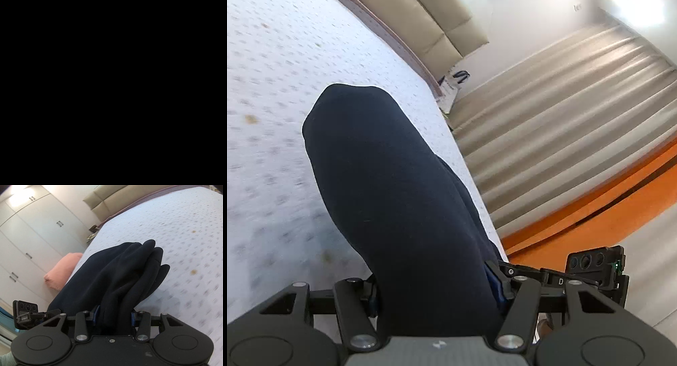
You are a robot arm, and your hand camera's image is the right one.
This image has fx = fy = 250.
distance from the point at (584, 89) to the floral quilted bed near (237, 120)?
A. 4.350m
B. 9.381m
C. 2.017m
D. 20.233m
C
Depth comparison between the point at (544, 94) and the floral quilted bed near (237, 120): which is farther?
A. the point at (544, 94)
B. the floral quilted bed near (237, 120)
A
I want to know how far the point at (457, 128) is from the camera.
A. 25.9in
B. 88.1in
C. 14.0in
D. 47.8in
B
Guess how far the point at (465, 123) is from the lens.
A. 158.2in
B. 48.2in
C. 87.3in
C
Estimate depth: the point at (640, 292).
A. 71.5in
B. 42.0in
B
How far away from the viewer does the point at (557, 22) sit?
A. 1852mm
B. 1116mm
A
